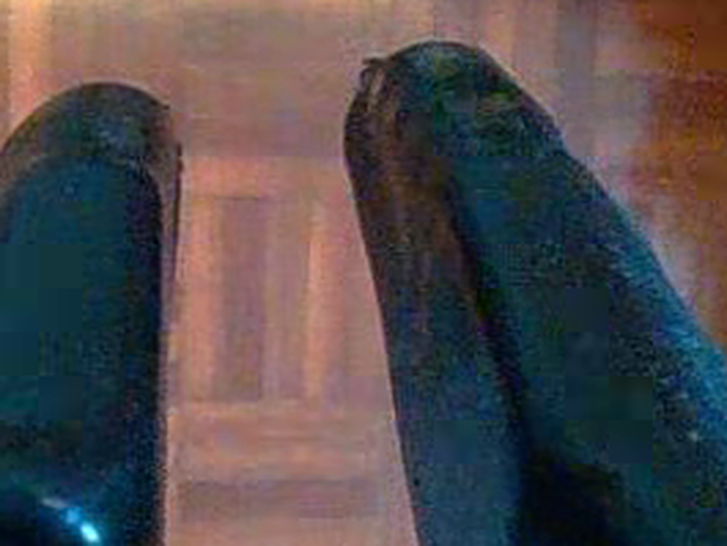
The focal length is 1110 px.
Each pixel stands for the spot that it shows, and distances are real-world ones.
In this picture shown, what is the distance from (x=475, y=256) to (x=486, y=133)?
13 millimetres

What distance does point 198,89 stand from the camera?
63.5 centimetres

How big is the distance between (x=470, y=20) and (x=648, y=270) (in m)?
0.61

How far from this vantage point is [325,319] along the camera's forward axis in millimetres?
673

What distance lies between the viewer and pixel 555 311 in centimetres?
6.3

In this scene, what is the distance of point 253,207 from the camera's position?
65.4 cm

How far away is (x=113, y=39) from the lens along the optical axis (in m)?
0.62

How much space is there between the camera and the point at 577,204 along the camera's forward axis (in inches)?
2.78

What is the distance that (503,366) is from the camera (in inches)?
2.47

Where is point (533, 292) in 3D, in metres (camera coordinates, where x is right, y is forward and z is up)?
(0.009, 0.064, -0.001)

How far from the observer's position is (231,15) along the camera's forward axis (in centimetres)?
63.1

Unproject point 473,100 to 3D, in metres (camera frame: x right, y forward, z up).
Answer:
(0.008, 0.082, 0.013)

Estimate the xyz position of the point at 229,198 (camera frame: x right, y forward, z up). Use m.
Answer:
(-0.080, 0.651, 0.044)

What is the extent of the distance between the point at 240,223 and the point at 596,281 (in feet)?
1.96

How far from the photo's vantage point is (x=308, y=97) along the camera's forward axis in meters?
0.65
